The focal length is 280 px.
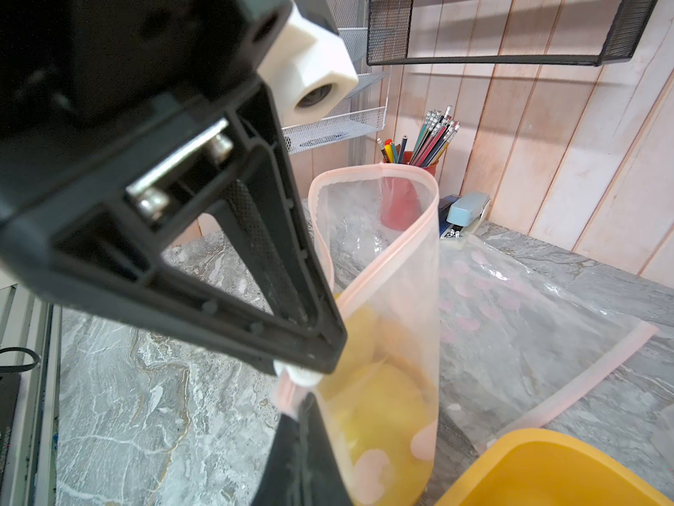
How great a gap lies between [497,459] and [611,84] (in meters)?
0.500

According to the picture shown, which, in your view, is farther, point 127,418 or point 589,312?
point 589,312

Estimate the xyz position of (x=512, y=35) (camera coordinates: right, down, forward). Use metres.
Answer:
(0.281, -0.331, 0.496)

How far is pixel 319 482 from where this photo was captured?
61 millimetres

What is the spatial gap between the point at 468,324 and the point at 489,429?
126mm

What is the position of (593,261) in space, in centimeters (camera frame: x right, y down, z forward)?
(39.5, 1.1, 49.8)

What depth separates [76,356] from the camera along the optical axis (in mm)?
321

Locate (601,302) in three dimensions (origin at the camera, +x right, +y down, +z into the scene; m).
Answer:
(0.346, 0.061, 0.424)

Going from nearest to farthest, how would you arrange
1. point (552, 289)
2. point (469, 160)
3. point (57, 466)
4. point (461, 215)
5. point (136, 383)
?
point (57, 466)
point (136, 383)
point (552, 289)
point (461, 215)
point (469, 160)

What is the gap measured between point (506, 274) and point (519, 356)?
150 millimetres

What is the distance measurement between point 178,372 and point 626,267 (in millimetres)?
650

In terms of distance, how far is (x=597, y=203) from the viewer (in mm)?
491

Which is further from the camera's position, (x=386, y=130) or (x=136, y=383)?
(x=386, y=130)

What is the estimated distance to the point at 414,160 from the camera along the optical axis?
0.523 m

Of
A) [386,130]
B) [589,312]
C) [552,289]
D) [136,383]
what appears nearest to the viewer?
[136,383]

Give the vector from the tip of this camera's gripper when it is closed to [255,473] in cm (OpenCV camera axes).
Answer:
(-6.1, 12.9, 14.6)

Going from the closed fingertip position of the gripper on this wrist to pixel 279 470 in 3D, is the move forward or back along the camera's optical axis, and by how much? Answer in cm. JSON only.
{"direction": "back", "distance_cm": 3.2}

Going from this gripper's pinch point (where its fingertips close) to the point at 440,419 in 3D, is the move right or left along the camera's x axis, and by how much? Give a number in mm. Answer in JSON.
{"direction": "right", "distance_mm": 108}

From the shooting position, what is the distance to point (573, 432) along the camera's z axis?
288 millimetres

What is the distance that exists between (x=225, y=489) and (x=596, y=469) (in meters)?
0.265

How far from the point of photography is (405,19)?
56.0 cm

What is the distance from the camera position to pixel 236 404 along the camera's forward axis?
28.8cm

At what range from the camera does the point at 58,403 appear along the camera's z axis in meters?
0.276

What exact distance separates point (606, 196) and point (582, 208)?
0.101 ft

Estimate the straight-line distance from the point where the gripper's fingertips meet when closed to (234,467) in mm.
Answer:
212

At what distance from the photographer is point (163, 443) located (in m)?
0.253

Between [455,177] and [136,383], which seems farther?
[455,177]
